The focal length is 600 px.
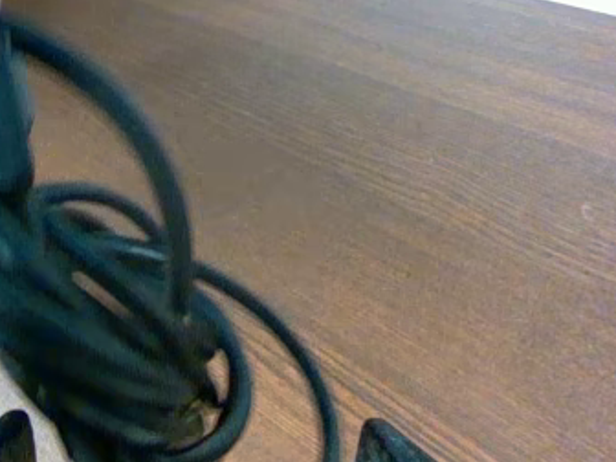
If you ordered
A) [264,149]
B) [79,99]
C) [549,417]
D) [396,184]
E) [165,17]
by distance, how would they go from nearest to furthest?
[549,417] → [396,184] → [264,149] → [79,99] → [165,17]

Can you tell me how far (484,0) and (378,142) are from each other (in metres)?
0.188

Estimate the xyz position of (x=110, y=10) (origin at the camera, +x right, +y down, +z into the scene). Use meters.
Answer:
(-0.224, -0.253, 0.651)

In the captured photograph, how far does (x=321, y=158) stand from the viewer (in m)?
0.507

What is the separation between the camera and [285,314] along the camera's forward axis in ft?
1.425

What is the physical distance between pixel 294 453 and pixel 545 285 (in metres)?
0.202

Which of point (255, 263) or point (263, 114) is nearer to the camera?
point (255, 263)

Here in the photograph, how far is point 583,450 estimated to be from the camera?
37.6 cm

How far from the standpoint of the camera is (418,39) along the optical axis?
0.569 m

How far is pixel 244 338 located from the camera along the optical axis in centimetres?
42.6

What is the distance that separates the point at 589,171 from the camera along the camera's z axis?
0.477 meters

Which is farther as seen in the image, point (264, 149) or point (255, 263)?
point (264, 149)

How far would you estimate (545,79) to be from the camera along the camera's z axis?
52.8cm

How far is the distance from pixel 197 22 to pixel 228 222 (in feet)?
0.851

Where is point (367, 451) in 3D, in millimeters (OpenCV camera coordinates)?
(9, 33, 92)

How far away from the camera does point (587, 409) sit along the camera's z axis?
1.272 ft

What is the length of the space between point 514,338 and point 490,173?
13.3 cm

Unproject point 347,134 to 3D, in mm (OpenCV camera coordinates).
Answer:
(31, -81, 519)

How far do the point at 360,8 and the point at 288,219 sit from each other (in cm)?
25.0

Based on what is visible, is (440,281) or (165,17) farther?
(165,17)

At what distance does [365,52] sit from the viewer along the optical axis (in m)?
0.569

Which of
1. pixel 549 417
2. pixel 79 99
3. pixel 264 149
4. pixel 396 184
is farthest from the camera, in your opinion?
pixel 79 99

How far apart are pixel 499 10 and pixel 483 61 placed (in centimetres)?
6.6
